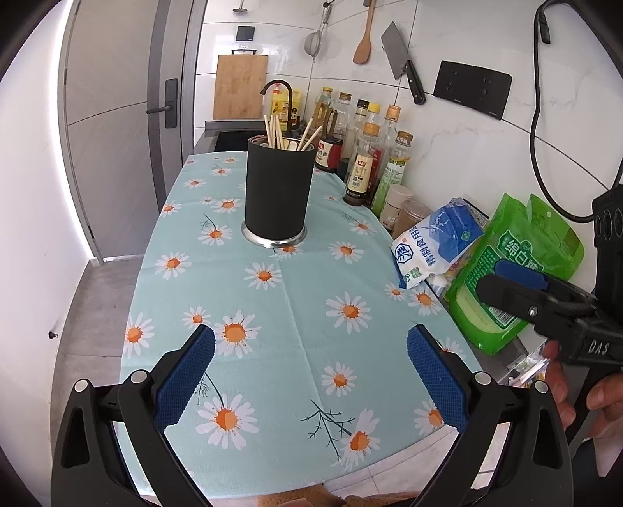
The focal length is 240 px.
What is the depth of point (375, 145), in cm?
48.3
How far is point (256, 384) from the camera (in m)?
0.227
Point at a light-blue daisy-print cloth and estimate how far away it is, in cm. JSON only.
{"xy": [310, 389], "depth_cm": 23.4}
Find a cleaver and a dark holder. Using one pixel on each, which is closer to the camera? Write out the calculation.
Cleaver: at (401, 64), depth: about 41.4 cm
Dark holder: at (277, 175), depth: about 32.7 cm
Depths: 32.7 < 41.4
Closer: dark holder
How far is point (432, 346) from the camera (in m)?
0.088
